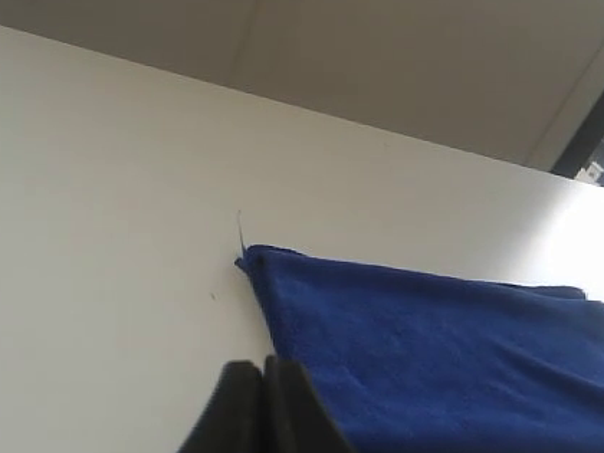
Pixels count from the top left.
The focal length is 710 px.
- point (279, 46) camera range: 39.0 inches
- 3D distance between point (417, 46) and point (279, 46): 8.8 inches
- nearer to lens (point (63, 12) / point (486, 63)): point (63, 12)
